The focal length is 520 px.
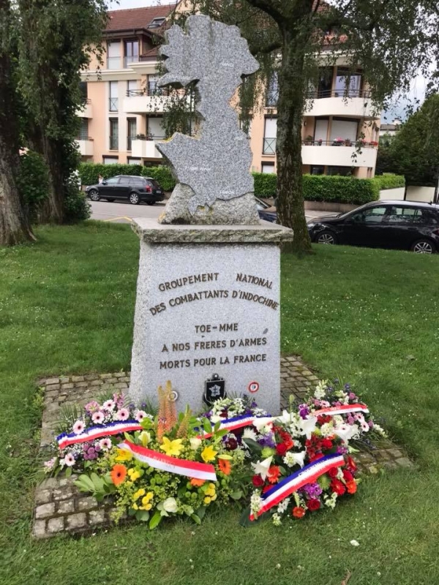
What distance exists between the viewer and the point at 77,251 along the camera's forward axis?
37.4ft

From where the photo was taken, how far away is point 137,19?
1571 inches

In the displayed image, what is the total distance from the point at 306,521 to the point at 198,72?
131 inches

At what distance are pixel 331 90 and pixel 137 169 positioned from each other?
46.8 feet

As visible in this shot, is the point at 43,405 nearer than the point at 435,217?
Yes

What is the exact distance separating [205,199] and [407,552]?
9.16 feet

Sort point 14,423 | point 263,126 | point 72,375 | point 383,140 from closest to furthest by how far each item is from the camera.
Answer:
point 14,423 → point 72,375 → point 263,126 → point 383,140

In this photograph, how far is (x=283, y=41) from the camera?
33.6 ft

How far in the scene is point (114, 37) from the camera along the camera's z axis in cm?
3903

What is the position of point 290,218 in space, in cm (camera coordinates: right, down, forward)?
(156, -163, 1130)

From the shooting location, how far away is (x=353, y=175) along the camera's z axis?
3334 cm

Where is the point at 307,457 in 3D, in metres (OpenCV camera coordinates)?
(0.59, 1.11, 3.47)

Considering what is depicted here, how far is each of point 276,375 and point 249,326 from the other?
53 cm

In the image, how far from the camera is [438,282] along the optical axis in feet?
33.0

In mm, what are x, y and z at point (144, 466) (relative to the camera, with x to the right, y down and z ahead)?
(-472, 1093, 3240)

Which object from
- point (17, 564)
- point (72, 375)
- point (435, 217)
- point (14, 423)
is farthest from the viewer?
point (435, 217)

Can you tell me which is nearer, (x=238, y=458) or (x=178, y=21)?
(x=238, y=458)

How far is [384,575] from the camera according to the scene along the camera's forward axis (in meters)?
2.85

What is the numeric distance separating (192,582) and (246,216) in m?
2.67

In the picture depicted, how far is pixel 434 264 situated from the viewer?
39.6 ft

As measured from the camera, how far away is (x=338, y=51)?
11805 mm

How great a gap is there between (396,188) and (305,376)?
33575mm

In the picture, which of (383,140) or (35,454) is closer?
(35,454)
